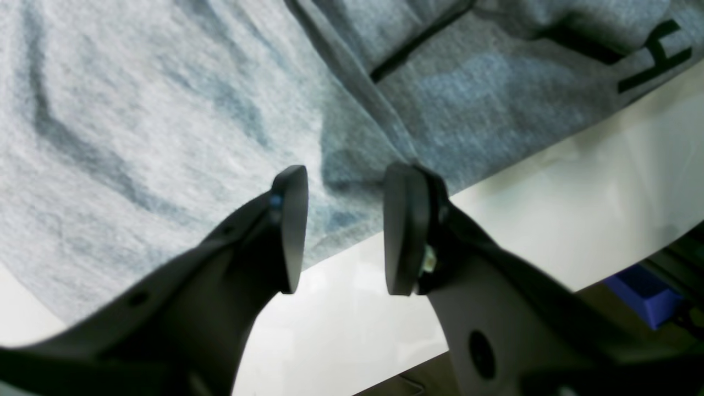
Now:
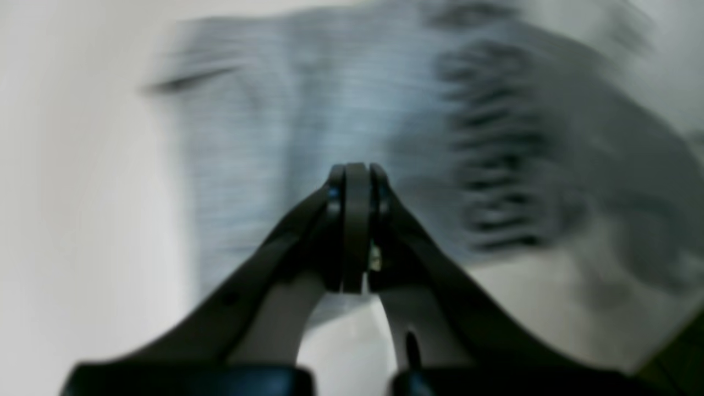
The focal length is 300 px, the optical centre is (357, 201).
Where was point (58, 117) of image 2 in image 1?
out of view
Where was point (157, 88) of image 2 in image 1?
out of view
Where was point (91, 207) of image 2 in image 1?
out of view
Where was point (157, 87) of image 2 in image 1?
out of view
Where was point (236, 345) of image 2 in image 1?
on the gripper
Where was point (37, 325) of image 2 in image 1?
out of view
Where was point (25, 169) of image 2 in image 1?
out of view
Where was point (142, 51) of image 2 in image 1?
out of view
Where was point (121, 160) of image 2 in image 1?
out of view
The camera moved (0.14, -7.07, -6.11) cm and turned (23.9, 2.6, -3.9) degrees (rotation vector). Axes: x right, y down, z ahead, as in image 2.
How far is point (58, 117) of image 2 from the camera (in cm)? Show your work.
Match in image 1: out of view, so can't triangulate
Estimated depth: about 21.2 cm
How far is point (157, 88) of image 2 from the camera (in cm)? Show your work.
Match in image 1: out of view, so can't triangulate
Estimated depth: about 21.4 cm
